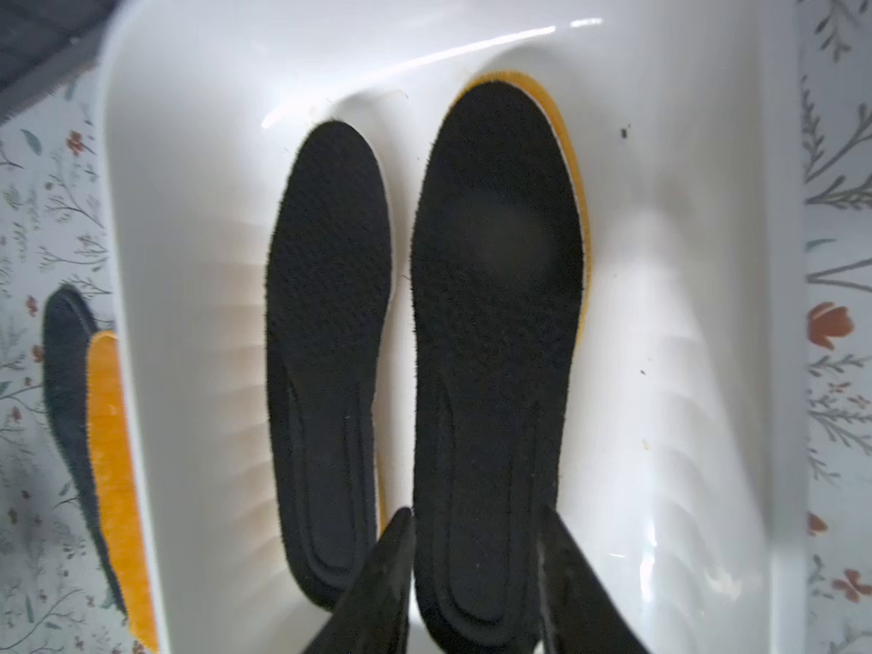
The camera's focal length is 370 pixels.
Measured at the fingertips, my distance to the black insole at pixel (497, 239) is 9.6 centimeters.
